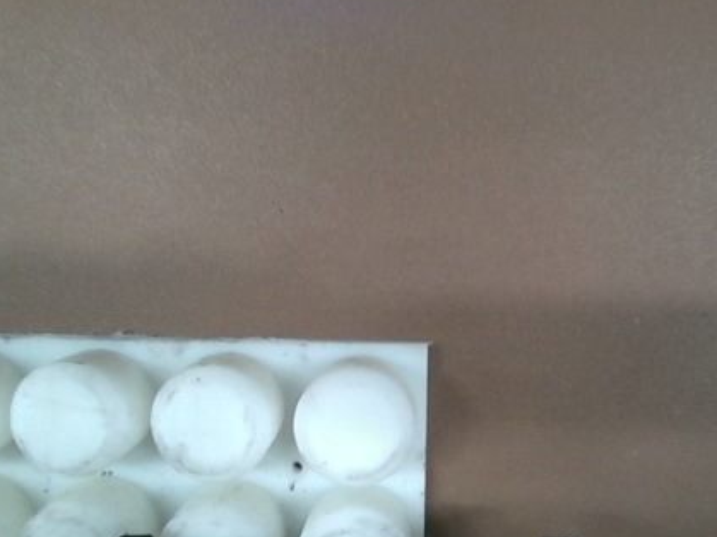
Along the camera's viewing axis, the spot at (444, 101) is 15.7 centimetres out.
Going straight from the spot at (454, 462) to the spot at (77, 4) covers 14.2 centimetres.
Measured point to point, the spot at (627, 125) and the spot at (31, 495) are 17.2 centimetres apart.
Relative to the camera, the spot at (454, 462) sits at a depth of 16.1 centimetres.
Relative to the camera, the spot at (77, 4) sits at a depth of 16.3 centimetres.
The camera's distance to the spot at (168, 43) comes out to 16.2 centimetres.
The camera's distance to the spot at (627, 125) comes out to 15.4 centimetres.
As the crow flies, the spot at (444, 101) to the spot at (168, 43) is 6.6 centimetres.
